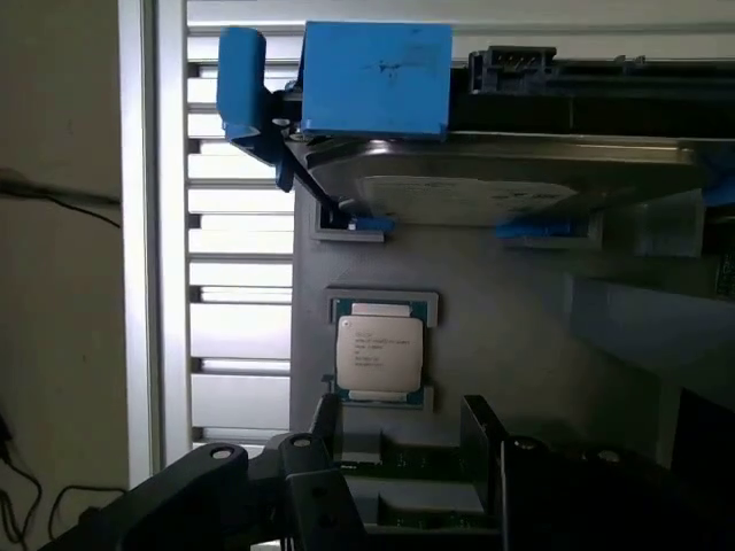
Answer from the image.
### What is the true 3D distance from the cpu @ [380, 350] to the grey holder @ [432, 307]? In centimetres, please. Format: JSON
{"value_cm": 3.3}

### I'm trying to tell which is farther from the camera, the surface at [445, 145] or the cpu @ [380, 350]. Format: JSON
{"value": "cpu @ [380, 350]"}

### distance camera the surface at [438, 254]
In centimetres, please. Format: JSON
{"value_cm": 23.2}

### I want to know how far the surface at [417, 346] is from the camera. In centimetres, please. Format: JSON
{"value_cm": 22.2}

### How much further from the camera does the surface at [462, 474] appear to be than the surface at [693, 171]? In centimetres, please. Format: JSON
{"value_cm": 12.6}

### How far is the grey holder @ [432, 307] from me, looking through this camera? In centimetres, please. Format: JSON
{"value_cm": 22.3}

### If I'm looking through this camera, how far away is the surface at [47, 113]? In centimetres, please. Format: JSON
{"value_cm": 110.6}

